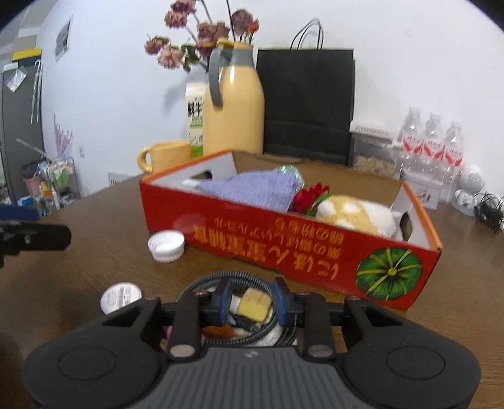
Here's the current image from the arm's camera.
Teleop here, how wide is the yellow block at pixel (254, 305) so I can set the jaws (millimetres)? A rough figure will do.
20 mm
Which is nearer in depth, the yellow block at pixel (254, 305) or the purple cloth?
the yellow block
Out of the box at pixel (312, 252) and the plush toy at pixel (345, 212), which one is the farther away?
the plush toy
